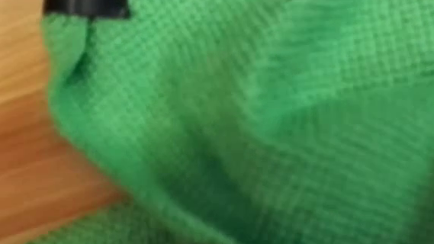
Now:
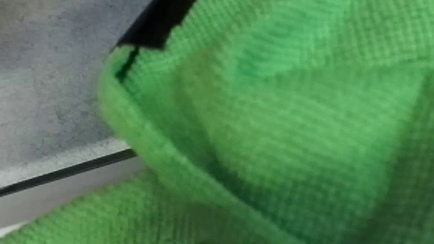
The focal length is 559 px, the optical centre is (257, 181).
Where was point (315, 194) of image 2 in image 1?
moved
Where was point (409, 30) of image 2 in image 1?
moved
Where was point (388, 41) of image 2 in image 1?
moved
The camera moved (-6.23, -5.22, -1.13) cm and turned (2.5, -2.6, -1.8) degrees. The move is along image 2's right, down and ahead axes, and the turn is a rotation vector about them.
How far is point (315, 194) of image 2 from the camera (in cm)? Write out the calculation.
Match in image 1: it moved, so can't triangulate
Depth by eye ≈ 11.3 cm
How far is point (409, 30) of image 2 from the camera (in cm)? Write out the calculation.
Match in image 1: it moved, so can't triangulate
Depth by eye ≈ 11.9 cm
